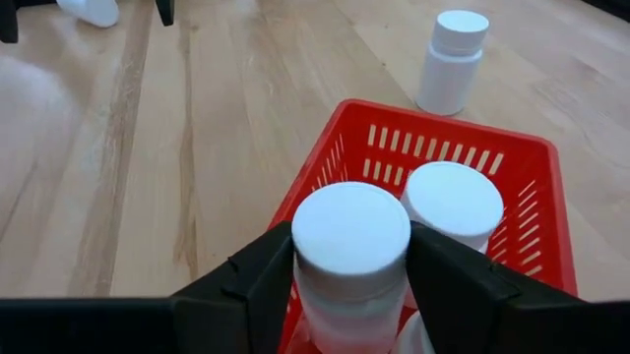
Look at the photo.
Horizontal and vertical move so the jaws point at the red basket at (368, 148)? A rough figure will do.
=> 2 centimetres right, 0 centimetres up
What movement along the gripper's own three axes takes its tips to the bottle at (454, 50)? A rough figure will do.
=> 9 centimetres right, 6 centimetres up, 15 centimetres forward
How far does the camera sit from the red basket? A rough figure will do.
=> Approximately 20 centimetres
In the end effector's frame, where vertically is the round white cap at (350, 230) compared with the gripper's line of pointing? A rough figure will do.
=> 1 centimetre up
